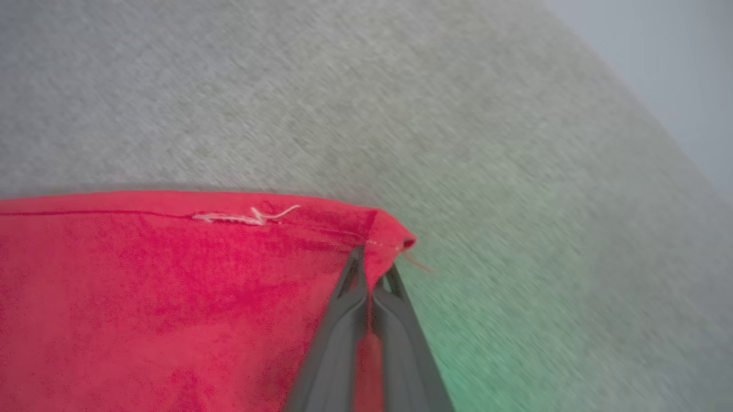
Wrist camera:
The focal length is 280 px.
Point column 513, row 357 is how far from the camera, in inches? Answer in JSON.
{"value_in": 4.6}

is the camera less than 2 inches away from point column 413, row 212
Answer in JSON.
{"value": false}

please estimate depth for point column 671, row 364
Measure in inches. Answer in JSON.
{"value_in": 5.1}

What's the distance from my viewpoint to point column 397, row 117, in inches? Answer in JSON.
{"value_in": 4.9}

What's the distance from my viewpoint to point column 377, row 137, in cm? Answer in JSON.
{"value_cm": 12.1}

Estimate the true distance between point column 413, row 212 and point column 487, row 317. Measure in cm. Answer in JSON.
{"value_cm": 5.5}

